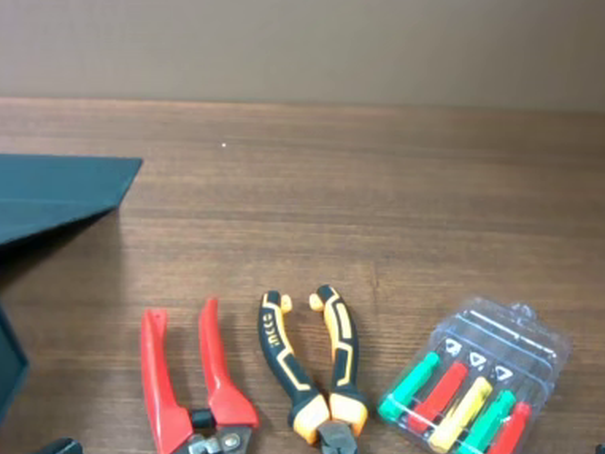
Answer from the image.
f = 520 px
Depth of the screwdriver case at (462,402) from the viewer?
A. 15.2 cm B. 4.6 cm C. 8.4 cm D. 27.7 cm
D
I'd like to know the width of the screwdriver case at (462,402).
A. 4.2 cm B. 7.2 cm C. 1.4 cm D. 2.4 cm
B
